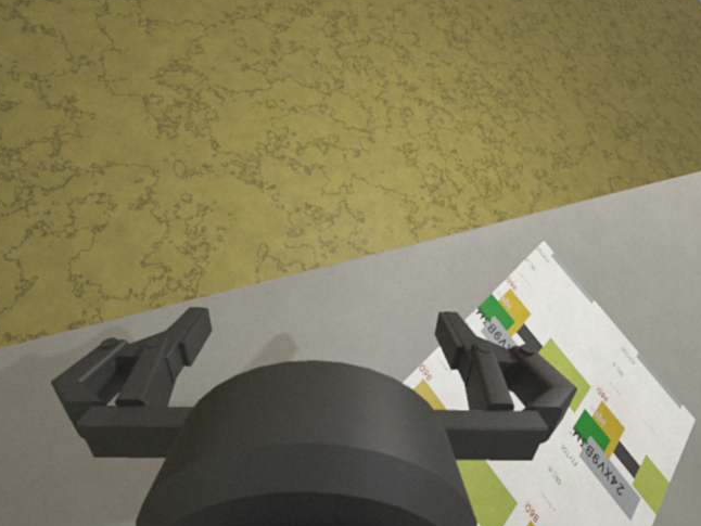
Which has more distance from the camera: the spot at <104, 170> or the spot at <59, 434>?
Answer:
spot at <104, 170>
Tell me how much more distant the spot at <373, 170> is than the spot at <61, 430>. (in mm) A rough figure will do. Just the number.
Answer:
1086
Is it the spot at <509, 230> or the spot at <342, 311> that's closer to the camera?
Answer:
spot at <342, 311>
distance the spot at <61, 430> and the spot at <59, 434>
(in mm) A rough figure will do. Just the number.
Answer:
2
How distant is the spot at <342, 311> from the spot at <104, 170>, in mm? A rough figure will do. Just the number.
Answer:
1107
